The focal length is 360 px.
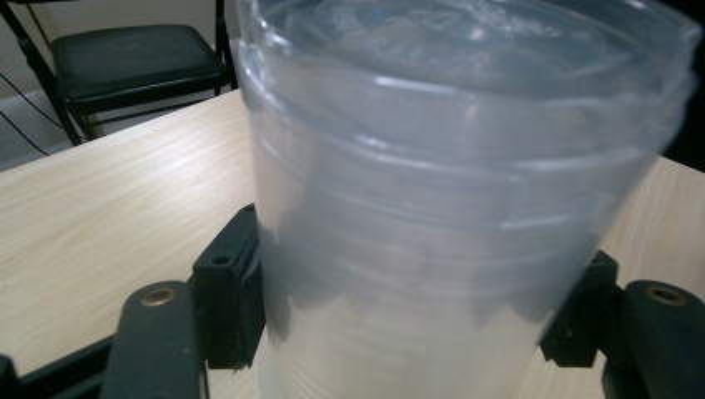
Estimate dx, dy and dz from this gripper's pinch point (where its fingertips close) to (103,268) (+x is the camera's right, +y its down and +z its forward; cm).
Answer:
(-17.0, 3.7, 11.7)

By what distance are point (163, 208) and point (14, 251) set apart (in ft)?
0.299

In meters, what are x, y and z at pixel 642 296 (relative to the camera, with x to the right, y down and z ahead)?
(0.050, 0.017, 0.062)

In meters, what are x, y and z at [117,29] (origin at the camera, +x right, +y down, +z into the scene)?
(-0.692, -0.502, 1.051)

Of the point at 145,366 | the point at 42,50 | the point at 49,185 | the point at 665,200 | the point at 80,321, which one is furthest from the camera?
the point at 42,50

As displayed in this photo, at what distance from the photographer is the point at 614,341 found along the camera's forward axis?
6.4 cm

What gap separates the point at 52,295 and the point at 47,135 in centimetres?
128.4

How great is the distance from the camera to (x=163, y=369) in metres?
0.050

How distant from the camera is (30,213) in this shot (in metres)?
0.258

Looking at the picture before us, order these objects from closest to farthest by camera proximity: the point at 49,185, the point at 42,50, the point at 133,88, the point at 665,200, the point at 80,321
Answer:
1. the point at 80,321
2. the point at 49,185
3. the point at 665,200
4. the point at 133,88
5. the point at 42,50

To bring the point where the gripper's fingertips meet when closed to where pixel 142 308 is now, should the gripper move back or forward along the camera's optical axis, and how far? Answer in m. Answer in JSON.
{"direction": "back", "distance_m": 0.051}

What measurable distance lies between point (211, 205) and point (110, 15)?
48.07 inches

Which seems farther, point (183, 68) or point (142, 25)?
point (142, 25)

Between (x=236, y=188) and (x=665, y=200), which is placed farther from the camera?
(x=665, y=200)

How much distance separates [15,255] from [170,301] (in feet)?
0.826

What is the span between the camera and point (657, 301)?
0.201 feet

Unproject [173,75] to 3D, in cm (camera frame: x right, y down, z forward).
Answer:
(-45.4, -31.5, 90.9)

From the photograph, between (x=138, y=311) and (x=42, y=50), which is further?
(x=42, y=50)

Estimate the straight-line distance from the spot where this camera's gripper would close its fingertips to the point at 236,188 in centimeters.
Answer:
20.7

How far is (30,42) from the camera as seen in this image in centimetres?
76.7

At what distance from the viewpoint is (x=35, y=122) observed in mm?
1128

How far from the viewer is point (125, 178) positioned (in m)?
0.291

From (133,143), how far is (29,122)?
3.775 feet

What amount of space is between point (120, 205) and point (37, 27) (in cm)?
115.9

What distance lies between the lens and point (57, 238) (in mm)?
244

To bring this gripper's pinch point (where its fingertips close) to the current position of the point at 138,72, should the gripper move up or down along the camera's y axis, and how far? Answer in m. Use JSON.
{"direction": "up", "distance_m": 0.325}

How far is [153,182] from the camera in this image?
291 millimetres
